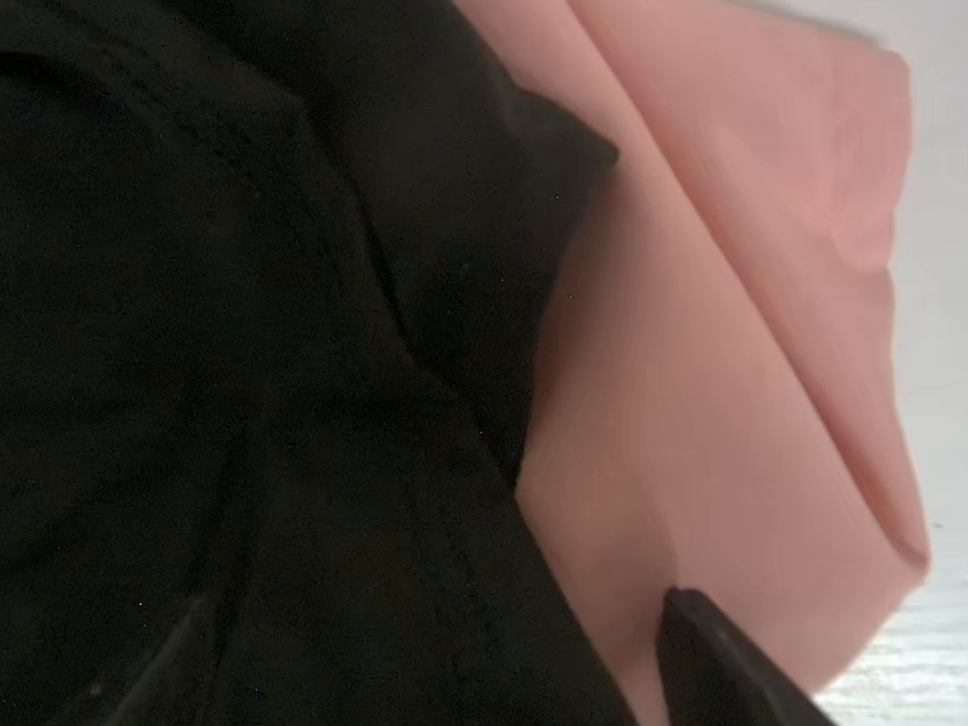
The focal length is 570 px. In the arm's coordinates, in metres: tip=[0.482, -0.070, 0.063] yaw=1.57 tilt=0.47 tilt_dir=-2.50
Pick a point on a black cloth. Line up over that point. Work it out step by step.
Black cloth: pixel (176, 199)
Where the gripper would land: (497, 493)
Error right in the image ≈ -0.047 m
Error up in the image ≈ 0.067 m
Image right, in the arm's axes = (cos(yaw), sin(yaw)) = (cos(1.57), sin(1.57)) = (0.001, 1.000)
Image up, in the arm's axes = (-sin(yaw), cos(yaw)) = (-1.000, 0.001)
Move = error right × image right + error up × image up = -0.047 × (0.001, 1.000) + 0.067 × (-1.000, 0.001) = (-0.067, -0.047) m
New position = tip + move = (0.482, -0.070) + (-0.067, -0.047) = (0.415, -0.117) m
Length of the move = √((-0.067)² + (-0.047)²) = 0.082 m
Already lined up (within 0.02 m)? 0.082 ≥ 0.02, so no
